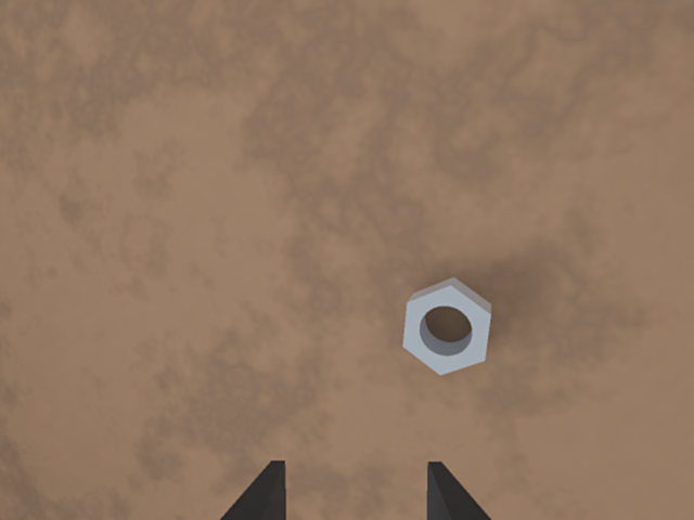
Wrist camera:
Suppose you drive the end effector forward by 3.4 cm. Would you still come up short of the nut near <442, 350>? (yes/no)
Yes

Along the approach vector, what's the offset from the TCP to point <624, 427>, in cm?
Point <624, 427>: 7.1 cm.

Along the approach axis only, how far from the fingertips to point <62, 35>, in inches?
Estimated 5.3 in.

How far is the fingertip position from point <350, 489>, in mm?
Looks like 123 mm.

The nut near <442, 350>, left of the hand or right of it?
The nut near <442, 350>? right.

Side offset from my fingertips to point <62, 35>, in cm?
14.7 cm left to line up with point <62, 35>.

